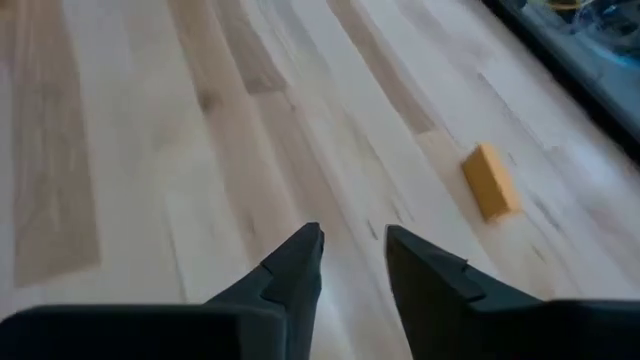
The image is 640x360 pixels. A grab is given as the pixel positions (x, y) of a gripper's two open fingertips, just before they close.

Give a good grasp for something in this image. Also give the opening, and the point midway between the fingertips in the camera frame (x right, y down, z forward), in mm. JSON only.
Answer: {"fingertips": [[467, 146], [505, 231]], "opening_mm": 85, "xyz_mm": [141, 3, 286]}

